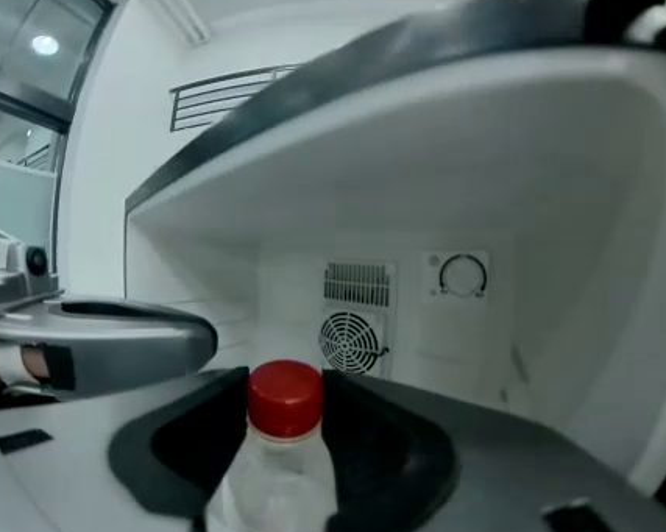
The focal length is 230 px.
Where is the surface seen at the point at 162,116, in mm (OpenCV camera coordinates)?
(-2376, -2187, 2439)

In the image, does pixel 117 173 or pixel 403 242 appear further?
pixel 117 173

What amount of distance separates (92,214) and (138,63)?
2.121m

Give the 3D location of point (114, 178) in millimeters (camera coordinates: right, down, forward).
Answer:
(-2440, -996, 1848)

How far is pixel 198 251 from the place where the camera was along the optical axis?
287 mm

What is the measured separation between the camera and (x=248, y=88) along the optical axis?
2.578m

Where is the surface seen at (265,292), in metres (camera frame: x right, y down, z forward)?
(-0.109, 0.044, 0.370)

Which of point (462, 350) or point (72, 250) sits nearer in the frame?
point (462, 350)

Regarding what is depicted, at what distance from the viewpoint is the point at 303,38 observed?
2563 millimetres

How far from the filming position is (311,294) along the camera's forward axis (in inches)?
12.72

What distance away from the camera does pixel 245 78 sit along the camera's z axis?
2.568 metres

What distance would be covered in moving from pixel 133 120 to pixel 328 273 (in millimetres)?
3432

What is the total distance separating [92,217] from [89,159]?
62.3cm

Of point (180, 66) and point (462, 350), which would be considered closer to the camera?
point (462, 350)

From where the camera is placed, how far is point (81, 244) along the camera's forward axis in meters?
1.525

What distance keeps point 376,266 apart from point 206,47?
4.671 metres

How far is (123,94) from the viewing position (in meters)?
1.689

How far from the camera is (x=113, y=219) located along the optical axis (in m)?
1.910

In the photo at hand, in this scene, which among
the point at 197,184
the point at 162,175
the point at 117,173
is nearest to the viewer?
the point at 197,184

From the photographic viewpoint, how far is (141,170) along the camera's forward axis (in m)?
2.244

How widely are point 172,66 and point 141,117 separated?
1215mm

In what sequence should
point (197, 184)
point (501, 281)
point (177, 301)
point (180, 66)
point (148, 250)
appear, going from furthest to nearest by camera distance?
point (180, 66), point (177, 301), point (148, 250), point (501, 281), point (197, 184)

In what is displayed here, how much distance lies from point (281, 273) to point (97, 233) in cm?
276.9
